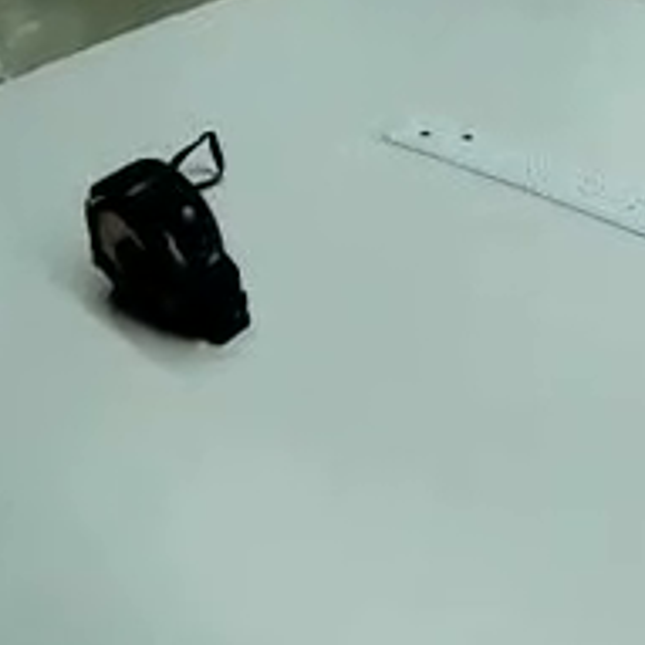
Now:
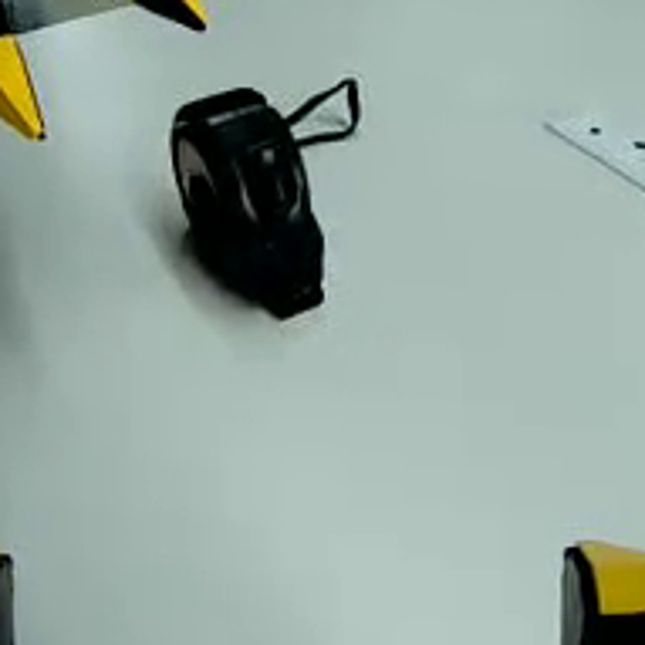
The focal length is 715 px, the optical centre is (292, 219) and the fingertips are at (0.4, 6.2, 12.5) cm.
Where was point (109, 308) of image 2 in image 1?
[66, 368]
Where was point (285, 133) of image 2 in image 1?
[192, 190]
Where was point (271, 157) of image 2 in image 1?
[191, 212]
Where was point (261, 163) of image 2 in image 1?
[183, 219]
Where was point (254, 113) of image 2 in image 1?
[162, 178]
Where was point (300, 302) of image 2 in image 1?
[232, 328]
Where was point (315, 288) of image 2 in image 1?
[242, 314]
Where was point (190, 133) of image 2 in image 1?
[110, 205]
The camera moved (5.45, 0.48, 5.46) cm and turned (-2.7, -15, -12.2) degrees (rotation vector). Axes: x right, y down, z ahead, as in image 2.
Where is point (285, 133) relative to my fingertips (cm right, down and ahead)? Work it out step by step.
Match in image 1: (192, 190)
Lens distortion: small
With the camera's turn undone = (192, 190) rotated by (2.7, 15, 12.2) degrees = (391, 156)
Disparity in x = 391 − 285 = 106 px
Pixels from centre = 391 − 292 = 99 px
Depth = (focal length × move right − pixels from centre × move ahead) / disparity = (715 × 5.45 − 99 × 5.46) / 106 = (3896.75 − 540.54) / 106 = 3356.21 / 106 = 31.7 cm
Right of the camera = (x − centre x) × depth / focal length = (285 − 292) × 31.7 / 715 = -0.3 cm
Down from the camera = (y − centre y) × depth / focal length = (133 − 219) × 31.7 / 715 = -3.8 cm
From the fingertips = (right, down, depth) − fingertips = (-0.3, -3.8, 31.7) − (0.4, 6.2, 12.5) = (-0.7, -10.0, 19.2) cm
Between the fingers? no
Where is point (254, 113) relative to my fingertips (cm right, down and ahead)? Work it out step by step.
Match in image 1: (162, 178)
Lens distortion: small
With the camera's turn undone = (162, 178) rotated by (2.7, 15, 12.2) degrees = (364, 138)
Disparity in x = 364 − 254 = 110 px
Pixels from centre = 364 − 292 = 72 px
Depth = (focal length × move right − pixels from centre × move ahead) / disparity = (715 × 5.45 − 72 × 5.46) / 110 = (3896.75 − 393.12) / 110 = 3503.63 / 110 = 31.9 cm
Right of the camera = (x − centre x) × depth / focal length = (254 − 292) × 31.9 / 715 = -1.7 cm
Down from the camera = (y − centre y) × depth / focal length = (113 − 219) × 31.9 / 715 = -4.7 cm
From the fingertips = (right, down, depth) − fingertips = (-1.7, -4.7, 31.9) − (0.4, 6.2, 12.5) = (-2.1, -10.9, 19.4) cm
Between the fingers? no
